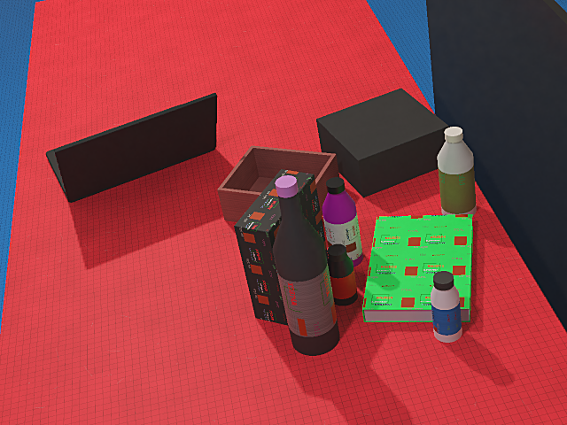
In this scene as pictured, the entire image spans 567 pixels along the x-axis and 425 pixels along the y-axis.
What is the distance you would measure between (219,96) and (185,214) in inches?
17.76

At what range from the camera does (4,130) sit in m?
4.16

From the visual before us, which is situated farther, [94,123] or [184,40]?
[184,40]

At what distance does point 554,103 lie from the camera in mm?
2144

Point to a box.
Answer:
[383,141]

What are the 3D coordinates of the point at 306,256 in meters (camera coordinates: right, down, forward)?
(0.032, 0.063, 1.419)

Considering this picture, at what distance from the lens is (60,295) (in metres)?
1.75

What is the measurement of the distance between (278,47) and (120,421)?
1188mm

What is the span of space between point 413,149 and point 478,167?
1138mm

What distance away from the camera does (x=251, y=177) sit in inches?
75.57

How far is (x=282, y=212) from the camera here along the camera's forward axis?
1403 mm

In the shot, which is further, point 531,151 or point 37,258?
point 531,151

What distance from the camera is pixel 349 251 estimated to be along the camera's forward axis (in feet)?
5.45

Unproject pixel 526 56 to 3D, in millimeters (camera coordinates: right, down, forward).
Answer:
(552, -355, 2255)

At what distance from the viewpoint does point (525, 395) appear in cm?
139.7

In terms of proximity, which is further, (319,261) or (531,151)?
(531,151)

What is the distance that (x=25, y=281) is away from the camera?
1802mm

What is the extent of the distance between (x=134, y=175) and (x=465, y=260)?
2.407 feet
